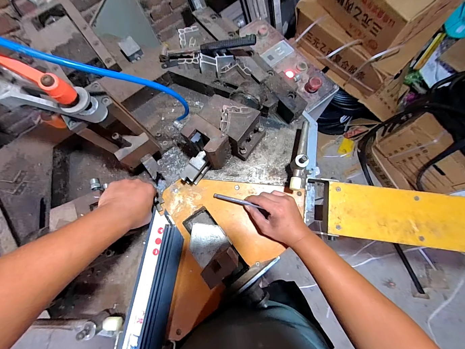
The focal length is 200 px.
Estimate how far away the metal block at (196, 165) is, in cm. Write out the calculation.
Edge pixels: (205, 152), (182, 181)
True size ≈ 8.3 cm
Apparent size = √((205 − 182)² + (181 − 152)²) = 37 px
Depth = focal length × true size / apparent size = 200 × 8.3 / 37 = 44.9 cm
